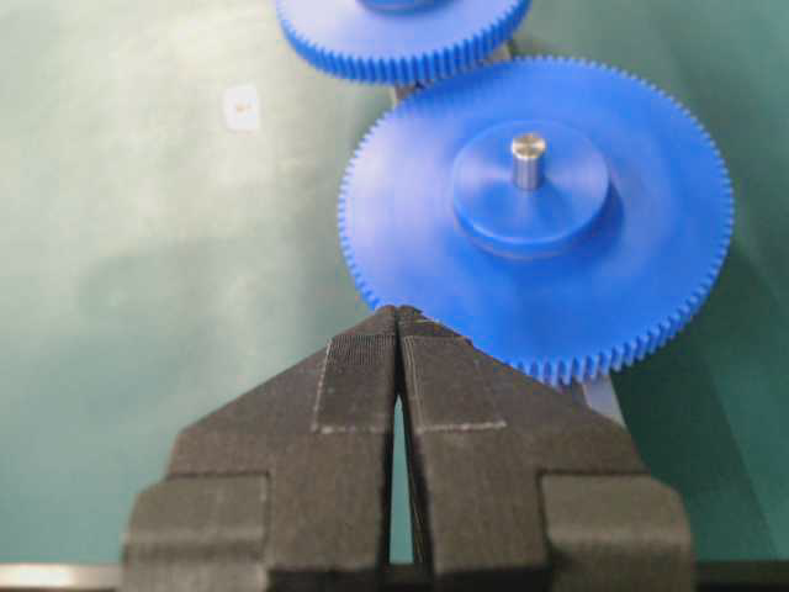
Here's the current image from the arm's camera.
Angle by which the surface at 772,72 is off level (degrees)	0
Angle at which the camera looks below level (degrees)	58
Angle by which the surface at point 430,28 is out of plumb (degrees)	89
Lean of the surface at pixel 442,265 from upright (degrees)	88
